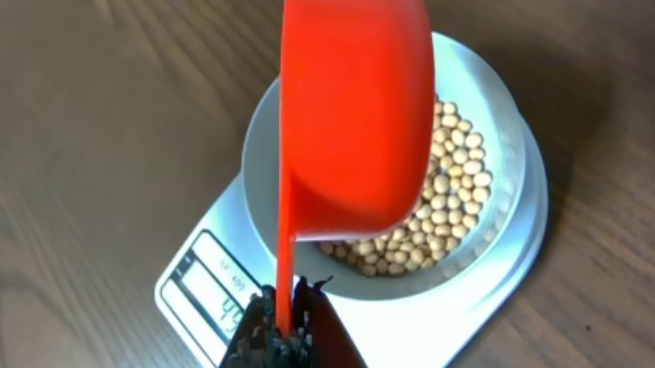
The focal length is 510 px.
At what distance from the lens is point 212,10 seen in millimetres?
363

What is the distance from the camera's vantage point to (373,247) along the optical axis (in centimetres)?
24.0

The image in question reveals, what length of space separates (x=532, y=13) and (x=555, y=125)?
6.7 centimetres

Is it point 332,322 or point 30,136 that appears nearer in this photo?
point 332,322

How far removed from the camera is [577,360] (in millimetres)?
252

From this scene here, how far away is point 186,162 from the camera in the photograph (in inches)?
13.55

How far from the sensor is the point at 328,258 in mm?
244

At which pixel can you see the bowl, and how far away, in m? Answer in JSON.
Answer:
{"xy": [512, 191], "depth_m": 0.197}

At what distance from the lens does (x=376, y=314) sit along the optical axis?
0.837 feet

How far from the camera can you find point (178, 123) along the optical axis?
0.352 m

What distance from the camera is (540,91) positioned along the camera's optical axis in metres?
0.281

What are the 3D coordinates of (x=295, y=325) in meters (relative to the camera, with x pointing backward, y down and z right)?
(-0.084, 0.023, -0.005)

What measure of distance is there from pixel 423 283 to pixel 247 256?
0.116m

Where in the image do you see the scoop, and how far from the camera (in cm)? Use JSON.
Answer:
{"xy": [354, 97], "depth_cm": 9.1}

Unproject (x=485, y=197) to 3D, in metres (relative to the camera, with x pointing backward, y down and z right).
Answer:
(-0.235, 0.006, 0.070)

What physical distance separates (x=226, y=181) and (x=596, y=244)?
0.690 ft

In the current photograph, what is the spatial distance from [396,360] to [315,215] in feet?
0.600

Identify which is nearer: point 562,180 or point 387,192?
point 387,192
